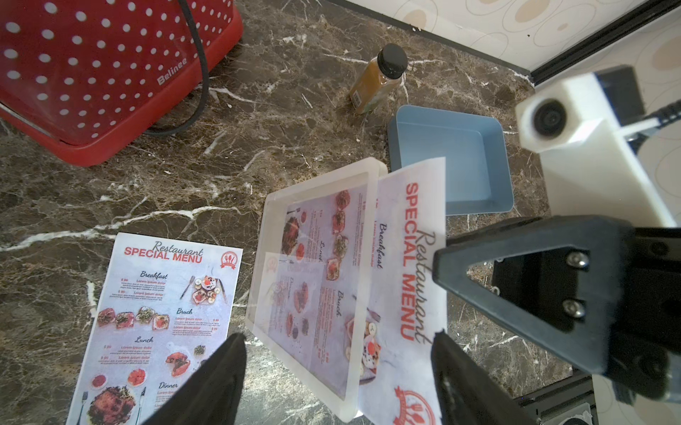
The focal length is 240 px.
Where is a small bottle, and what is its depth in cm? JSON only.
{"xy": [379, 78], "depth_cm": 34.5}
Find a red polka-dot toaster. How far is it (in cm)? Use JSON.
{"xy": [100, 67], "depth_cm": 20.2}
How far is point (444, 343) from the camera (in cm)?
8.6
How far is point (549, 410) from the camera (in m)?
0.500
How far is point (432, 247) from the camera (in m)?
0.131
